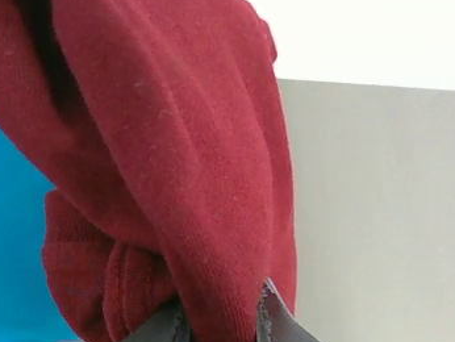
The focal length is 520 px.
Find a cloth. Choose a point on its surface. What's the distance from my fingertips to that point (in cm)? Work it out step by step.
Where the fingertips would meet: pixel (224, 290), depth ≈ 14.9 cm
Cloth: pixel (113, 55), depth ≈ 9.9 cm
Ahead = object depth - fingertip depth = 9.9 - 14.9 = -5.0 cm
Right of the fingertips ≈ -2.2 cm
Down from the fingertips ≈ -5.2 cm
Distance = √(ahead² + right² + down²) = √((-5.0)² + (-2.2)² + (-5.2)²) = 7.5 cm
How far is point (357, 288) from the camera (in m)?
0.47
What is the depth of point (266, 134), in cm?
14.4
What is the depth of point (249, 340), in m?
0.10
